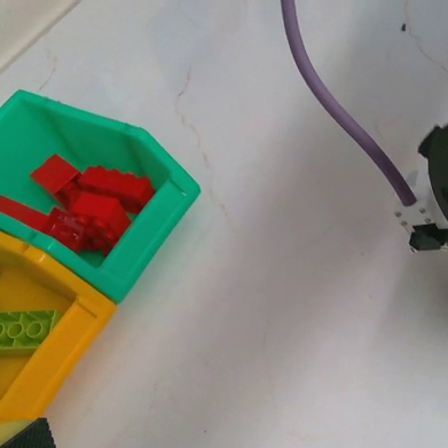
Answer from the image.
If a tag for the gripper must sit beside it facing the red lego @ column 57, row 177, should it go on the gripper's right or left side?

Left.

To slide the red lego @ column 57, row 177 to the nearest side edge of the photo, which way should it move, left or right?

Left.

